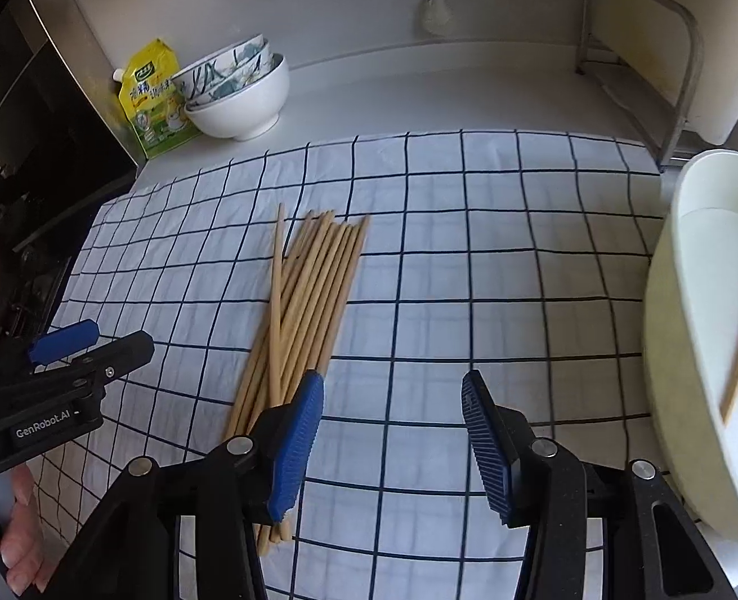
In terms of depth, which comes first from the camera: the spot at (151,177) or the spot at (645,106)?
spot at (645,106)
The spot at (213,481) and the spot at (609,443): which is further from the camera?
spot at (609,443)
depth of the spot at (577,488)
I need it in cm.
5.7
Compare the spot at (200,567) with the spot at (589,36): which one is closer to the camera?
spot at (200,567)
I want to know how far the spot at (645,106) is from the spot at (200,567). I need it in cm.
47.0
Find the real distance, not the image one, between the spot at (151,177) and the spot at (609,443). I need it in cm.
59.3
